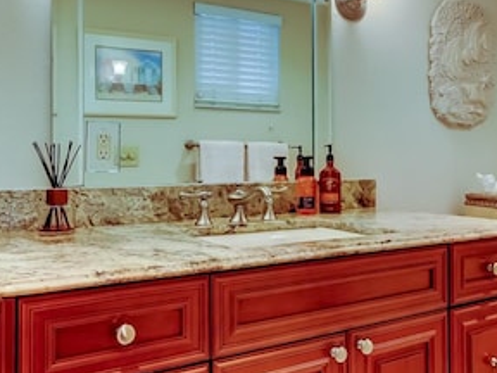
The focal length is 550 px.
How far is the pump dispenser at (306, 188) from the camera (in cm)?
189.0
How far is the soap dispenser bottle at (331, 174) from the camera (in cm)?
189.6
